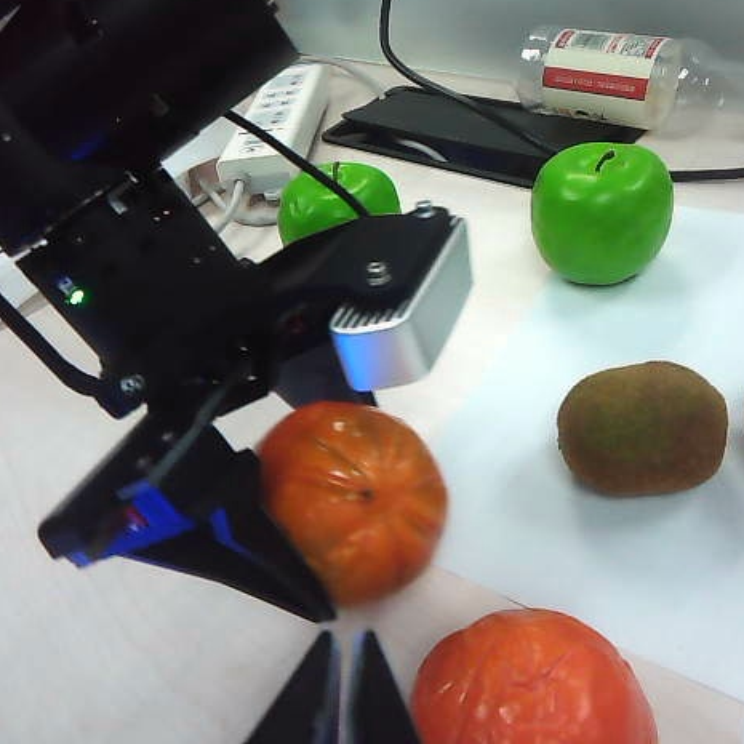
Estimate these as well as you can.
I need to move sideways to line up with the green apple @ column 602, row 196, and the move is 10 cm right.
For the fingertips to be even with the green apple @ column 602, row 196, the arm must advance 32 cm.
